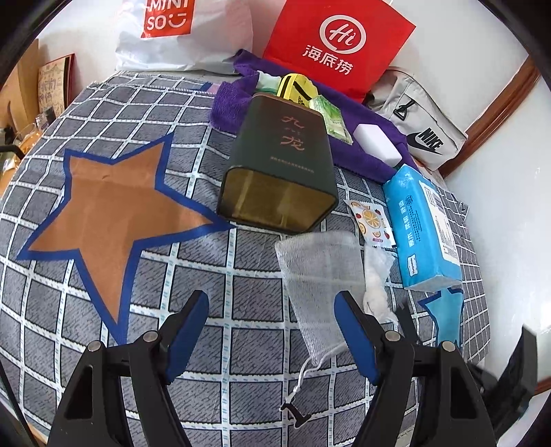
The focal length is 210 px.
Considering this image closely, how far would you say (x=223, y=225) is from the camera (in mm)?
165

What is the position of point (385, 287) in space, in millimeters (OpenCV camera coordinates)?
(120, 52, 198)

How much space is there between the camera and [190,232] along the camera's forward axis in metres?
0.153

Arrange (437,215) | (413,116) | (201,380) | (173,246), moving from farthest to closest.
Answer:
(413,116) → (437,215) → (173,246) → (201,380)

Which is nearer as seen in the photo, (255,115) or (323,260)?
(255,115)

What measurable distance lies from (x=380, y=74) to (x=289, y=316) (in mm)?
455

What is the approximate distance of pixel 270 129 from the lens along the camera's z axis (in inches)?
5.67

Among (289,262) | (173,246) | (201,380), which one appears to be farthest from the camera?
(289,262)

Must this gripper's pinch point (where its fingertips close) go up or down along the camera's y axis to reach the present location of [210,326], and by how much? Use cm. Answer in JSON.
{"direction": "down", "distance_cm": 2.3}

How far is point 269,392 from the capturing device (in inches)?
4.72

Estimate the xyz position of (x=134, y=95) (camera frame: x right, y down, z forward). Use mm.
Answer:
(-188, -196, 193)

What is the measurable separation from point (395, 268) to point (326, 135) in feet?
0.548

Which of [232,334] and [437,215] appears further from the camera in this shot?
[437,215]

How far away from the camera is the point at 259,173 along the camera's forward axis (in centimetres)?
12.3

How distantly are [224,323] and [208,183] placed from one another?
116 millimetres

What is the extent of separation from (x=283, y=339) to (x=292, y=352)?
13 mm

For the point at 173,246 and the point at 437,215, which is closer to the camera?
the point at 173,246

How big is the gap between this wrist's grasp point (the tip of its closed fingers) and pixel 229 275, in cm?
3.7

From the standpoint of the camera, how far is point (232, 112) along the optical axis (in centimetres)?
19.2

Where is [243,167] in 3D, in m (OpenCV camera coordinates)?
(-0.017, -0.043, 0.121)

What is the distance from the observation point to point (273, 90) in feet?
0.826

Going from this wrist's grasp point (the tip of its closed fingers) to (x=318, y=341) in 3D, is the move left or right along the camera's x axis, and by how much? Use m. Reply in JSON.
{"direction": "right", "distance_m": 0.036}

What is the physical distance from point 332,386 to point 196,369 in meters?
0.106

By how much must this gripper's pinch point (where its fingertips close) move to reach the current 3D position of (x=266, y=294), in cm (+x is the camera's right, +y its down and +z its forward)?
(-0.4, 0.6, 2.2)

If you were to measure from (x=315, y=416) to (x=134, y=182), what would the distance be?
24.4 cm

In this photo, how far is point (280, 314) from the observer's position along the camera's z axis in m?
0.148

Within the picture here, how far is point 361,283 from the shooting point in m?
0.190
